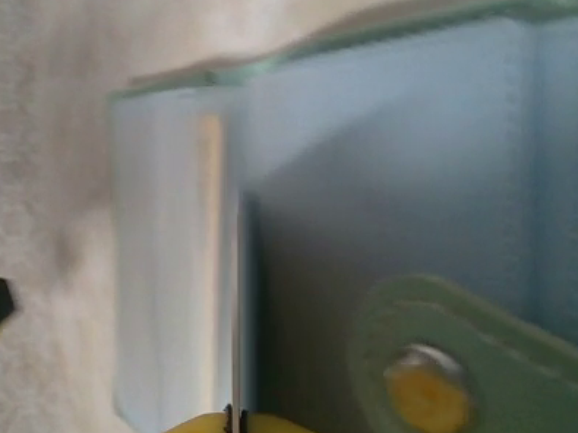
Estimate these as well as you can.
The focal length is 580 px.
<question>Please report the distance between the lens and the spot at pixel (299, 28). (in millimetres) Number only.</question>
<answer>113</answer>
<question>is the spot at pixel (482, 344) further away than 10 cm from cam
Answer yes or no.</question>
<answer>No.</answer>
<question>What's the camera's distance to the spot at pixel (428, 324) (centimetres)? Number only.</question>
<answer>8.0</answer>
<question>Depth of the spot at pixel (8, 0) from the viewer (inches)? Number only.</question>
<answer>12.4</answer>
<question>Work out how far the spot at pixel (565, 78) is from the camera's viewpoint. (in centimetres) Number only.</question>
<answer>7.0</answer>
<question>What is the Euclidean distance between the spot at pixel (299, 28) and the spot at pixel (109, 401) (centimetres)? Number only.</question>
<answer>16.1</answer>
